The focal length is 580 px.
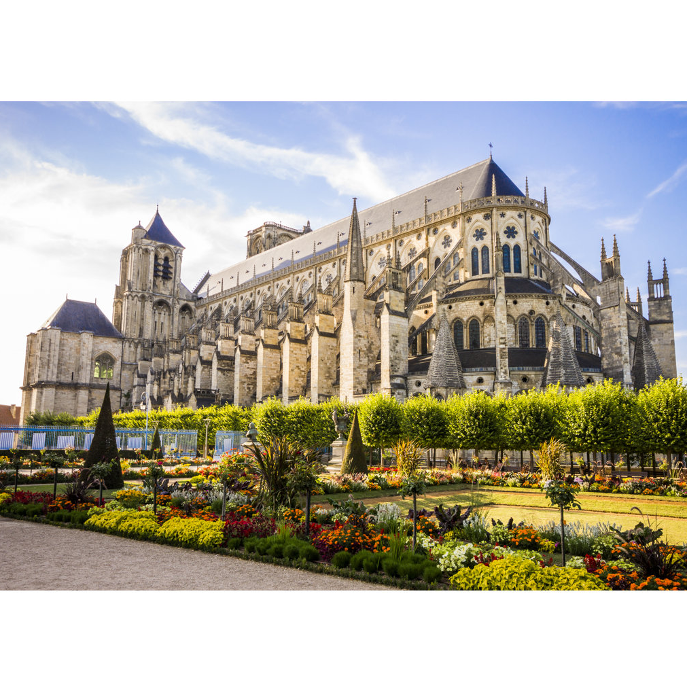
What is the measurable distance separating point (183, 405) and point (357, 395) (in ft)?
65.2

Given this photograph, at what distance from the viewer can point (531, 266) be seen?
38.1m

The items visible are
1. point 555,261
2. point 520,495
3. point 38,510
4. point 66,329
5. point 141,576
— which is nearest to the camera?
point 141,576

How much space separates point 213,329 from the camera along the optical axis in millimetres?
54884

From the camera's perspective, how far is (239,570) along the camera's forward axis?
28.1 feet

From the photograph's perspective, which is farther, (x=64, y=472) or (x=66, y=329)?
(x=66, y=329)

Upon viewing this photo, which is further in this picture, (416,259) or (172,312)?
(172,312)

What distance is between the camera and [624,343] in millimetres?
30641

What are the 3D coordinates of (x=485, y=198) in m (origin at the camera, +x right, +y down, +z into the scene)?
(9.41, -9.59, 38.58)

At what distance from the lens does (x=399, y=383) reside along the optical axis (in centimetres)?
3248

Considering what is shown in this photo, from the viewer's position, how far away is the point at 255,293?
5772 centimetres

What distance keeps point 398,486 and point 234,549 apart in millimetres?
10774

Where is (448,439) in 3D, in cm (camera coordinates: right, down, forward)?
(473, 436, 2630)

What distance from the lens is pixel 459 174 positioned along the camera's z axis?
1740 inches

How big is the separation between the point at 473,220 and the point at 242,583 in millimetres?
34791

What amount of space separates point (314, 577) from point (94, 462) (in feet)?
40.6

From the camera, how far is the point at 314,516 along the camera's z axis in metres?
11.7

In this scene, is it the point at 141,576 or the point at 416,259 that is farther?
the point at 416,259

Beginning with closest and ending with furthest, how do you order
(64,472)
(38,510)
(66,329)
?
(38,510)
(64,472)
(66,329)

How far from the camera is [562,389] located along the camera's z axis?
27281 mm

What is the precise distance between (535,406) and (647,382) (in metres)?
9.77

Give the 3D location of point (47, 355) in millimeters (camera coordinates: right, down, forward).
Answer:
(-27808, 1083, 54956)

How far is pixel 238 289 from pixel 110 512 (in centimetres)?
4882
